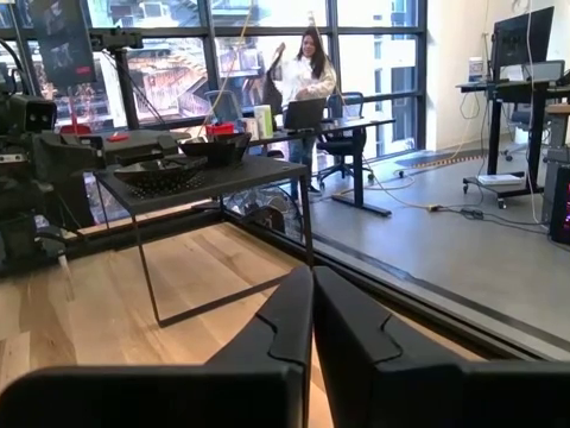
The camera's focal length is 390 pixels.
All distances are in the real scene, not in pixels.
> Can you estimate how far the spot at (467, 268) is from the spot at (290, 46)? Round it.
About 264 cm.
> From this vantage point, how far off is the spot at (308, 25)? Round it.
About 390 cm.
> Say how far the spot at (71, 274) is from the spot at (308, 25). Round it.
About 389 cm.
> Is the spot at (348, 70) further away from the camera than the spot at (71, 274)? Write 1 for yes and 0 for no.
1
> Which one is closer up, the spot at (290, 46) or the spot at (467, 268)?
The spot at (467, 268).
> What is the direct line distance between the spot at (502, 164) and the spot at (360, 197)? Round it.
About 159 cm.
